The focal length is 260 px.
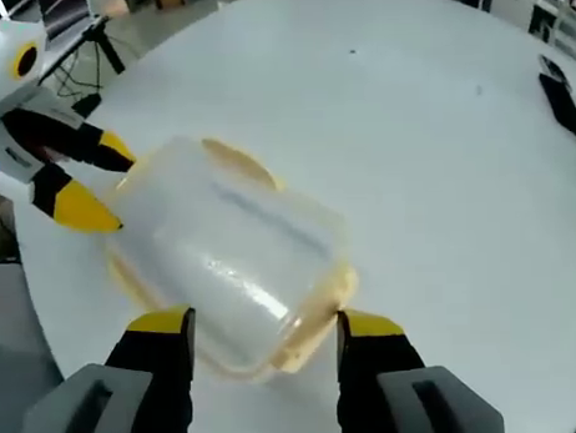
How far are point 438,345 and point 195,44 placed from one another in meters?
0.635

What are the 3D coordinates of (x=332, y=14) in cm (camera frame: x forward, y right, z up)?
(43.8, 10.8, 42.6)

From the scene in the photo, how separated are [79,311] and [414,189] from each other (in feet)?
1.178

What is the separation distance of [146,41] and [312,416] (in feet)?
12.752

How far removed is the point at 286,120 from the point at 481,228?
0.235 m

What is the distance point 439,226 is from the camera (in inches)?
7.92

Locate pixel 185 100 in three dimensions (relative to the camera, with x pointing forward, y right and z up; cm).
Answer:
(34.0, -15.0, 17.0)

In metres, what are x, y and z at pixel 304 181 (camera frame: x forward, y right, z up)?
(0.241, 0.016, 0.032)

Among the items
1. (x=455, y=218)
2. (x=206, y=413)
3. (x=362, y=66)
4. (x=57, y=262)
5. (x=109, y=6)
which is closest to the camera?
(x=206, y=413)

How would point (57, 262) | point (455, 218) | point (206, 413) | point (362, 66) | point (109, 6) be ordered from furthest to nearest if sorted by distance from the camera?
1. point (109, 6)
2. point (362, 66)
3. point (57, 262)
4. point (455, 218)
5. point (206, 413)

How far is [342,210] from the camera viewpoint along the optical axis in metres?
0.222

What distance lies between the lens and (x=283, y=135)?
0.273 metres

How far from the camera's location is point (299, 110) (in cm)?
29.0

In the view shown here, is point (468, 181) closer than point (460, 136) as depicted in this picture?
Yes

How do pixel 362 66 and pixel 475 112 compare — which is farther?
pixel 362 66

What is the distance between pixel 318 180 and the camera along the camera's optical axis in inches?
9.45

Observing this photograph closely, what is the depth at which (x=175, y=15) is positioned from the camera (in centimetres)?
297.7

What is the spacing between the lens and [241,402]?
0.519 feet

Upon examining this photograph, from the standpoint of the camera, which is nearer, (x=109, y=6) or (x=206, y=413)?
(x=206, y=413)

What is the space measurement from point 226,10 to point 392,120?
628 mm

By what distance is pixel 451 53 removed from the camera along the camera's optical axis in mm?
326

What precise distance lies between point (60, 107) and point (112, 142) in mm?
62

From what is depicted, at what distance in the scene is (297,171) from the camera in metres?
0.247
